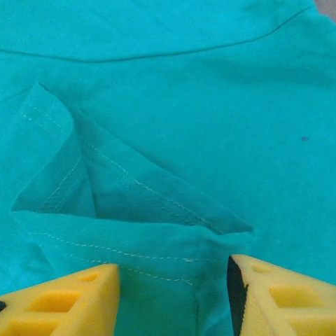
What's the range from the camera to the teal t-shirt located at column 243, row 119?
13.3 cm
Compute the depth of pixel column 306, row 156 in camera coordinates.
12.9 cm
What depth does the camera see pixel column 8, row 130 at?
14.0 cm
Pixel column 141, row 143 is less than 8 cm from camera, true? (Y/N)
N
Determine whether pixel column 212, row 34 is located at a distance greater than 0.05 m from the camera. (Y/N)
Y
